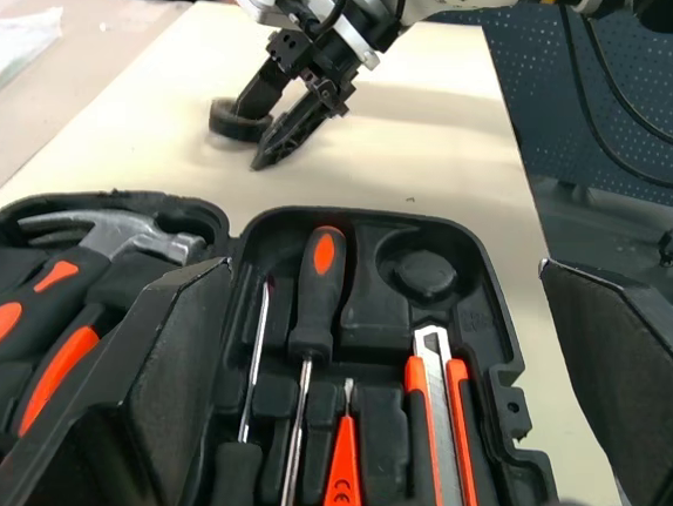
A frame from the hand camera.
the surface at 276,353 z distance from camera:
8.7 in
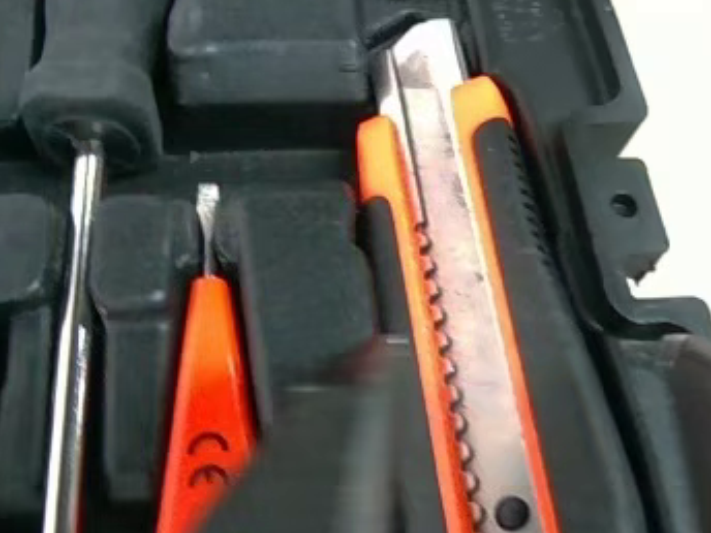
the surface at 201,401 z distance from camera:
4.7 in
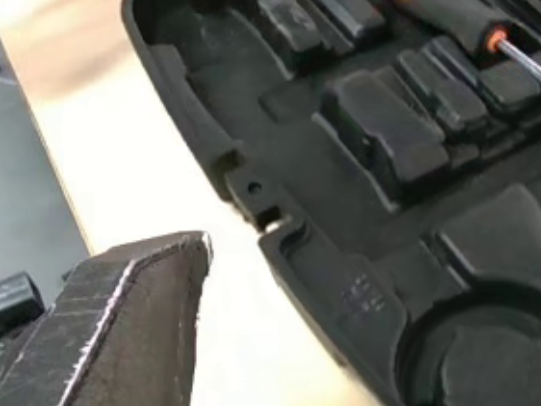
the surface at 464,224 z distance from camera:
9.1 in
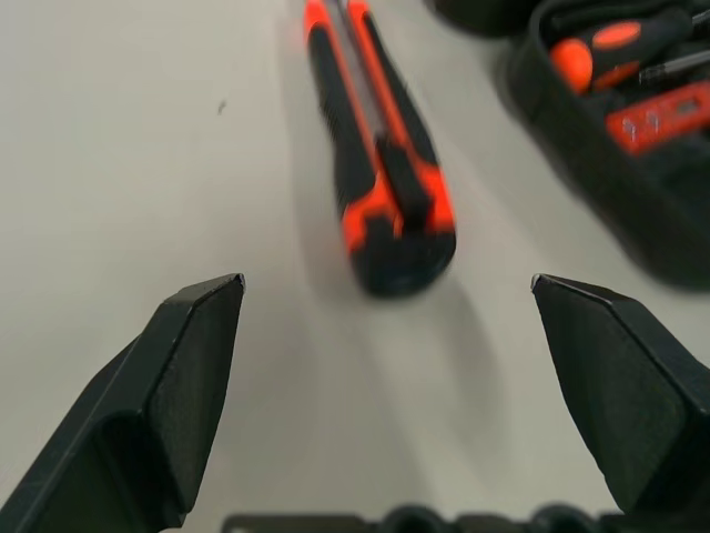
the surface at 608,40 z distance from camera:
7.1 in
